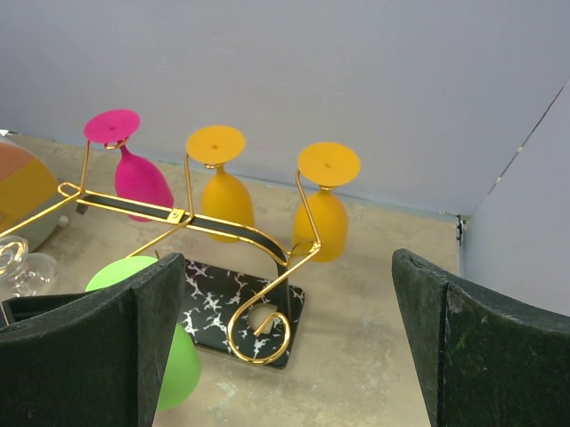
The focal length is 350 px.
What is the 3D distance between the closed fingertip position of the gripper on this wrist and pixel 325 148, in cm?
30.8

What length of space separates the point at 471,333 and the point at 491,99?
0.578 meters

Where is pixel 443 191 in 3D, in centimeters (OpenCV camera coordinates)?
(31.5, -5.4, 71.5)

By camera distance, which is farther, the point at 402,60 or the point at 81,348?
the point at 402,60

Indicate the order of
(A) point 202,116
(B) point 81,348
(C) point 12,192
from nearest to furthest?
1. (B) point 81,348
2. (C) point 12,192
3. (A) point 202,116

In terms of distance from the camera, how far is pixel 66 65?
0.698 m

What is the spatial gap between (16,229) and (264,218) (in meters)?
0.430

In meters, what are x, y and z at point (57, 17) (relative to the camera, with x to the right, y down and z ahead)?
(-0.419, -0.360, 0.619)

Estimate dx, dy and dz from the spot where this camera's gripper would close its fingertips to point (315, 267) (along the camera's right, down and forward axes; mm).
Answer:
(49, 78, 518)

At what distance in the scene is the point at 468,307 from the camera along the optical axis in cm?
8.6

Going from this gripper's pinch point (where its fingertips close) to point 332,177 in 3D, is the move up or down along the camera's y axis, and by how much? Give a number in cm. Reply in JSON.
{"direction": "up", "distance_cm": 6.3}

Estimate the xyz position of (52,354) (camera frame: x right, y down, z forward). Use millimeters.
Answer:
(-46, 26, 66)

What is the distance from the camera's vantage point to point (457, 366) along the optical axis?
92 millimetres

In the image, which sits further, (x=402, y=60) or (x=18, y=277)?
(x=402, y=60)

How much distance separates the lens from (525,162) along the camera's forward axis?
0.568 metres

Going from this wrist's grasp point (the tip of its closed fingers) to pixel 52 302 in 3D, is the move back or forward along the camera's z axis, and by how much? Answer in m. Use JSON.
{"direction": "forward", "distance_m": 0.127}

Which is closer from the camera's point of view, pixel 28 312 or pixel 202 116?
pixel 28 312

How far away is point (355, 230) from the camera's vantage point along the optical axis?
0.716 m

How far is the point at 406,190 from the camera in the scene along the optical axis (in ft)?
2.427

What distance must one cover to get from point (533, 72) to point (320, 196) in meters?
0.365

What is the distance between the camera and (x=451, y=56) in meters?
0.512

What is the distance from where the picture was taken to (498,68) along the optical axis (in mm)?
509

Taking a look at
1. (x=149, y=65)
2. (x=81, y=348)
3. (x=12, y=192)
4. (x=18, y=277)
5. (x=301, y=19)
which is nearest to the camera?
(x=81, y=348)

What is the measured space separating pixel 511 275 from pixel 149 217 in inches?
20.70

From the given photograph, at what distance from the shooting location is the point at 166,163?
0.837 meters

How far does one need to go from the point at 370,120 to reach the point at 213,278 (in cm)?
40.4

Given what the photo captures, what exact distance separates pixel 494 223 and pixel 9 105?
1.109m
